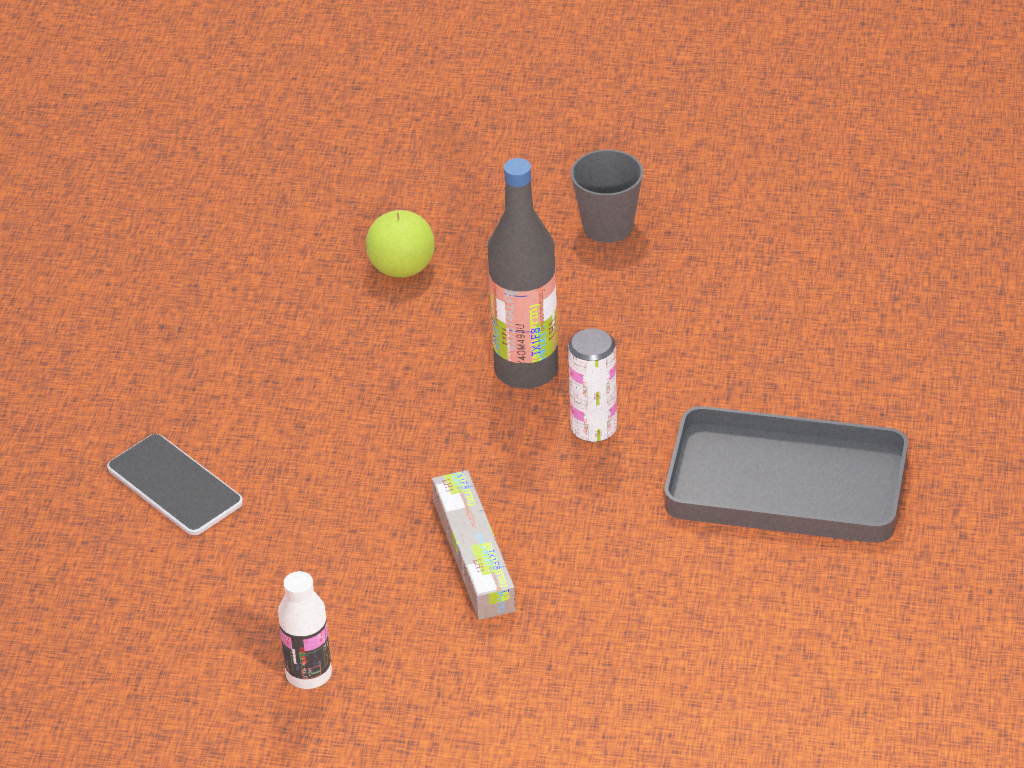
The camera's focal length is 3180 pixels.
- Between the surface at (318, 33) and the box seen at (473, 545), what's the distance? Roughly is fine. Write numbers in words.
- three feet
- How far is the bottle seen at (522, 287) from where the picture was taken? Roughly is fine. Write numbers in words.
- twelve feet
- Tell me the distance from the camera to the surface at (845, 460). Roughly is fine. Write numbers in words.
- twelve feet
- what is distance of the cup seen at (607, 193) to the camera
Roughly is fine. Write numbers in words.
- thirteen feet
- What distance separates the surface at (1006, 734) from the camera? Roughly is fine. Write numbers in words.
- eleven feet
- Which one is deeper in the image, the box seen at (473, 545) or the surface at (318, 33)?
- the surface at (318, 33)
- What's the range from the camera to the tray seen at (787, 474)? Roughly is fine. Write numbers in words.
- twelve feet
